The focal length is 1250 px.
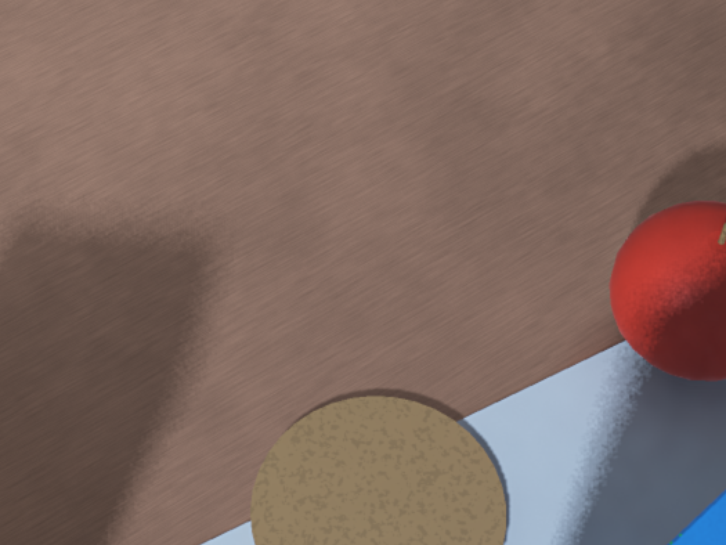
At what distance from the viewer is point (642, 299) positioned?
48.8 centimetres

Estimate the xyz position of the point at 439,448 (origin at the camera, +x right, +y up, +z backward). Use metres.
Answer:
(0.030, -0.070, -0.504)

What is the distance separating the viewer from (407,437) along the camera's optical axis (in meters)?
0.507

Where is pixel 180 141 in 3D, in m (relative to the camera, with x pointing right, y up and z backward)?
(-0.089, 0.064, -0.604)

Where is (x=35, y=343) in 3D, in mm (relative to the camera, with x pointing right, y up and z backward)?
(-144, -31, -540)

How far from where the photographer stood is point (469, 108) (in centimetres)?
61.3

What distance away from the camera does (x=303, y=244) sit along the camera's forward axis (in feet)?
1.864

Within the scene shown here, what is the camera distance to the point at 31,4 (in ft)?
2.169

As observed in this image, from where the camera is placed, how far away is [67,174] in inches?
23.37

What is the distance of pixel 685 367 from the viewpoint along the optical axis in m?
0.493

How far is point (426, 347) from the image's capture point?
536mm

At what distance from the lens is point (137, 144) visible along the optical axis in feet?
1.980
